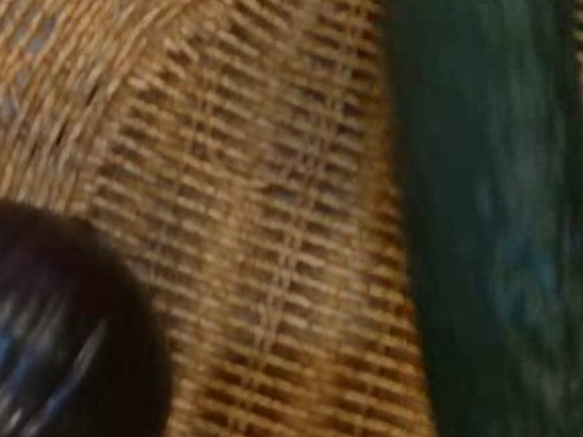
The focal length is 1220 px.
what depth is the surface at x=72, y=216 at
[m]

0.318 m

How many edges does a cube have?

A cube has 12 edges.

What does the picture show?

A blurry close-up of a woven wicker surface with a long dark green object on the right and a shiny, rounded dark purple object at the lower left.

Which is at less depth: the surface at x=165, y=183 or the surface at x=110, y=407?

the surface at x=110, y=407

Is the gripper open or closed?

Can't tell; no gripper is clearly visible

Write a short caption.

Dark, glossy produce resting on woven wicker.

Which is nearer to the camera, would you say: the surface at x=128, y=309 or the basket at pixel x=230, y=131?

the surface at x=128, y=309

